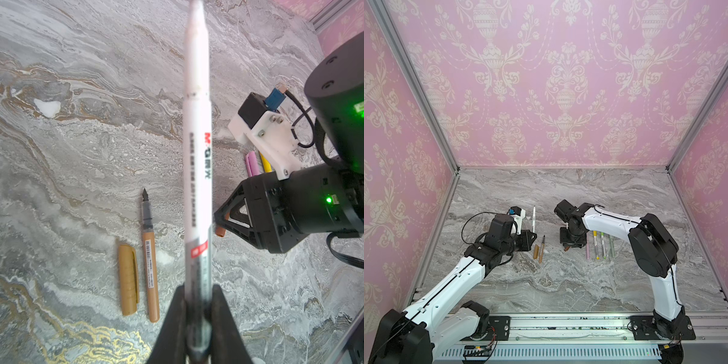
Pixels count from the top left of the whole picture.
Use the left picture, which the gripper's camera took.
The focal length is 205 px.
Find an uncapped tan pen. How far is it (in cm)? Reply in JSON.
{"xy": [151, 261], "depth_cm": 20.6}
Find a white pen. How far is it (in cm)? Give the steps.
Location: (196, 150)
Opposite edges: (183, 181), (212, 181)
Apparent size = 212 − 183 = 29 px
Actual size ≈ 1.0 cm
Distance = focal length × actual size ÷ apparent size = 205 × 1.0 ÷ 29 = 7.1 cm
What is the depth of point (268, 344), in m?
0.27
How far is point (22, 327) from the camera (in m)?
0.15
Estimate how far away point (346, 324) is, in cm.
37.2
